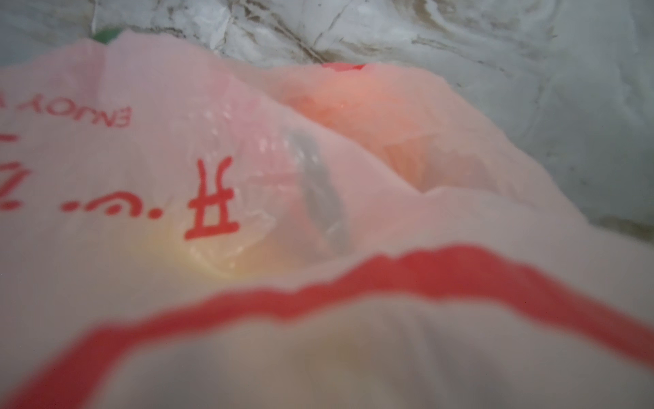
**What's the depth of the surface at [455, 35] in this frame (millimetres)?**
About 132 millimetres.

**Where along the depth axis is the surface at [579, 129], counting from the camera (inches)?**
About 4.8 inches.

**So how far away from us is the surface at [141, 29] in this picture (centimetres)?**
About 14.8 centimetres.

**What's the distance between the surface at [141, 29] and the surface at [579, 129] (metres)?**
About 0.265 metres.

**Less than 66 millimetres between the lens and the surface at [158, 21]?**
Nope.

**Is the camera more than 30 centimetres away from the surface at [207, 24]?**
Nope.

